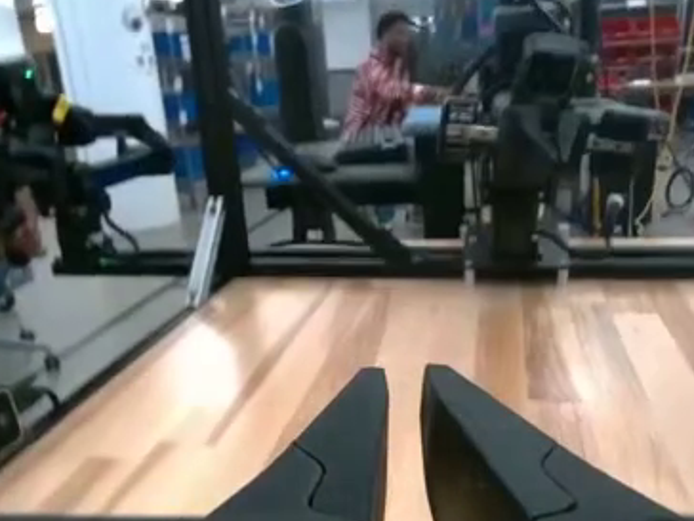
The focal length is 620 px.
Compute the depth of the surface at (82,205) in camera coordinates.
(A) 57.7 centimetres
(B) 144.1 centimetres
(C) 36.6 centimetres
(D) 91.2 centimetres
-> (D)
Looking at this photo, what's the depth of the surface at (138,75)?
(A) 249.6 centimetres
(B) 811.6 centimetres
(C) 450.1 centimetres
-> (C)
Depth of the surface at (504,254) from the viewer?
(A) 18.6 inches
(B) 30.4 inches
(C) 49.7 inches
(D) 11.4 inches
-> (B)
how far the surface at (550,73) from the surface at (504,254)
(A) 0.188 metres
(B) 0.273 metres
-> (B)
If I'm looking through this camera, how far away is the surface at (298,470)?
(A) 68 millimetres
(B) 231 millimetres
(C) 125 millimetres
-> (A)
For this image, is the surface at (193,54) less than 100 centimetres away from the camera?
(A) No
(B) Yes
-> (B)
